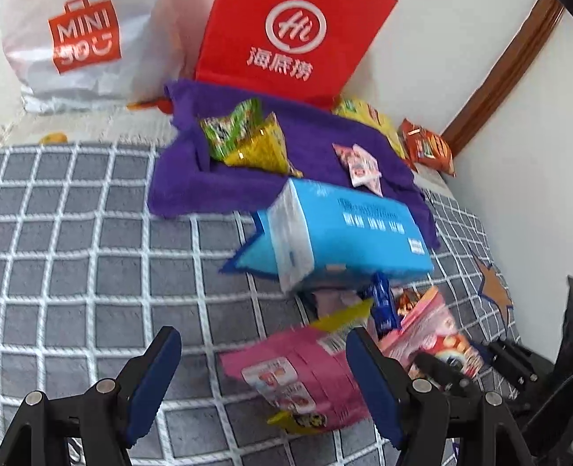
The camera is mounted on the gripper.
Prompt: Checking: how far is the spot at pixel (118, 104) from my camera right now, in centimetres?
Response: 29.2 centimetres

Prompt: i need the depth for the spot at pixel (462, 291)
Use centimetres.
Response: 34.8 centimetres

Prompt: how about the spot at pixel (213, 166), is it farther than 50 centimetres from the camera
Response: no

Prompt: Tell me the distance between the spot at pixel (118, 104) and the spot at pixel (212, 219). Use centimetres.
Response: 23.8 centimetres

